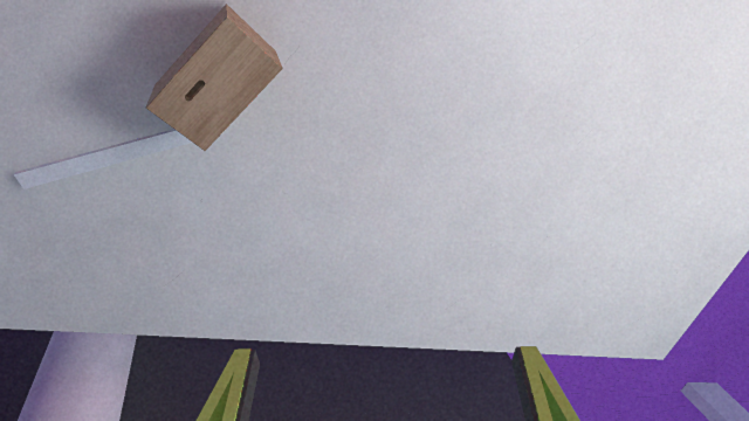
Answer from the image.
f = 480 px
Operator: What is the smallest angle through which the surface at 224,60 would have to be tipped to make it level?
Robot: 0°
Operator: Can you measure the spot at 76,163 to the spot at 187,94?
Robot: 11cm
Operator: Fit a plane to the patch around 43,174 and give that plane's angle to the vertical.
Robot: 89°
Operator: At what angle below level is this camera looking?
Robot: 56°
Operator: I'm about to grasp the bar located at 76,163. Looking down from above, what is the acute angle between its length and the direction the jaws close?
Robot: 9°
